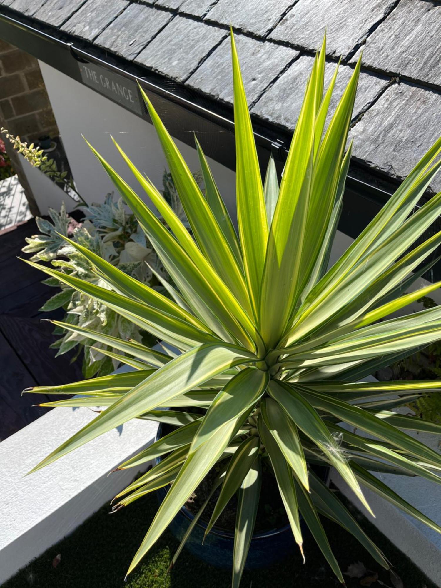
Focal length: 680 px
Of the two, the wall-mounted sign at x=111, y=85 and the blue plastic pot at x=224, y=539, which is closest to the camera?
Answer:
The blue plastic pot is nearer the lens.
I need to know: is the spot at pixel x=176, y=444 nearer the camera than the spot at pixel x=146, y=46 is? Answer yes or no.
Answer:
Yes.
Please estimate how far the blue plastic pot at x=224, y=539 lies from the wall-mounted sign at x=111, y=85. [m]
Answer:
Close to 1.55 meters.
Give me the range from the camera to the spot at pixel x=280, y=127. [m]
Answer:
1.86 meters or so.
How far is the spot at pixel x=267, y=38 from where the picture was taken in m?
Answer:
1.98 meters, roughly.
